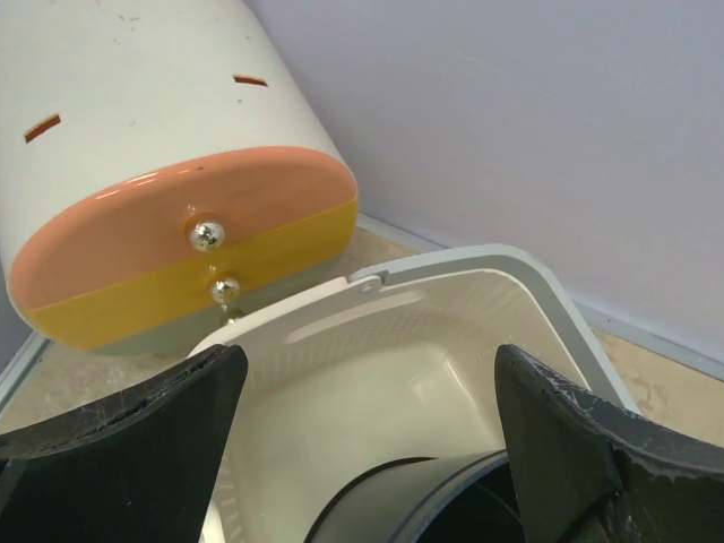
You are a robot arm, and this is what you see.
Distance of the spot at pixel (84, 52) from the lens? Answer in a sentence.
The camera is 28.1 cm from the spot at pixel (84, 52).
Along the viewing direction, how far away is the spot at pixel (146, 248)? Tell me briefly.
About 28.7 cm.
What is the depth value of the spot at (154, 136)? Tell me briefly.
25.8 cm, roughly.
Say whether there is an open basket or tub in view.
Yes, there is.
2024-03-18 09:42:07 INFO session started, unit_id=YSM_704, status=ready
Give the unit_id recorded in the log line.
YSM_704
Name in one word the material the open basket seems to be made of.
Plastic
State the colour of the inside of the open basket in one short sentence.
The inside of the basket is cream.
